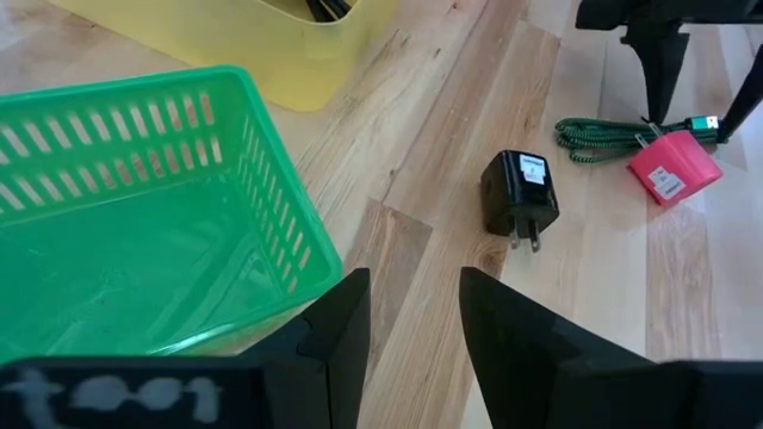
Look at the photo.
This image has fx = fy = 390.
Turning the camera which way, right or left, would succeed in moving the black charger seen at <521, 197> toward the centre of the frame?
Answer:
right
If the photo were rotated a quarter turn clockwise, would the black charger seen at <521, 197> end up nearer the top or bottom?
Answer:
bottom
Suppose the planner flips the frame vertically. Which side, right or left, holds the green basket seen at <132, 227>?
Answer:
left
